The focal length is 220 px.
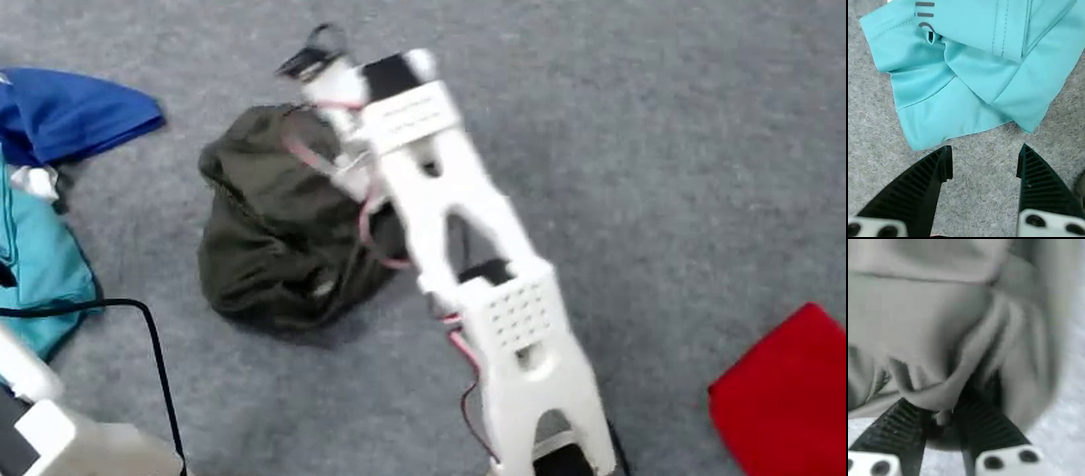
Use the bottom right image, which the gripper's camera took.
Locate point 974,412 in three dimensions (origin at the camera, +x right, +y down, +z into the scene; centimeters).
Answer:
(0.4, 2.5, 10.5)

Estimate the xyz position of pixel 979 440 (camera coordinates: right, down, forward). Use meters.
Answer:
(0.005, 0.032, 0.088)

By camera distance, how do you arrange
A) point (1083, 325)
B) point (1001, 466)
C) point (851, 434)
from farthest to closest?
point (851, 434) → point (1083, 325) → point (1001, 466)

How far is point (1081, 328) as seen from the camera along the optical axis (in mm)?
145

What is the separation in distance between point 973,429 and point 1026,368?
0.173ft

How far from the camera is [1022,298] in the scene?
0.120 meters

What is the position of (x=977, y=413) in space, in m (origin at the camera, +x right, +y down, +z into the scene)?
(0.005, 0.026, 0.104)

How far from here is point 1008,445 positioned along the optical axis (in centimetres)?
8.5

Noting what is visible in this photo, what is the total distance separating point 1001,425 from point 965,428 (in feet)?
0.051

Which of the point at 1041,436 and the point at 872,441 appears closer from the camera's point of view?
the point at 872,441

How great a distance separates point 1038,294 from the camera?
12.1 cm

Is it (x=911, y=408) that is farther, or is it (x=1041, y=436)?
(x=1041, y=436)

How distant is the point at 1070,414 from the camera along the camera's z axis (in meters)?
0.181

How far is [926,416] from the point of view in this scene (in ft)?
0.352

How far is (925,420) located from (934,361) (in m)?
0.029

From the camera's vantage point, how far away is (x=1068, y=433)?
19.2 centimetres

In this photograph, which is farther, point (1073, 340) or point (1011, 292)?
point (1073, 340)

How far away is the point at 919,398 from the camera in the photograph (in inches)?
4.34

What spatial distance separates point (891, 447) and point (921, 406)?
29 millimetres

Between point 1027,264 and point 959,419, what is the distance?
8.4 cm

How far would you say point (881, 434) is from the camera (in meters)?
0.088

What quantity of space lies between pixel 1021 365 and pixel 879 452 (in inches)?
3.30

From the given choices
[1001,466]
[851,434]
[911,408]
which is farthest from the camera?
[851,434]
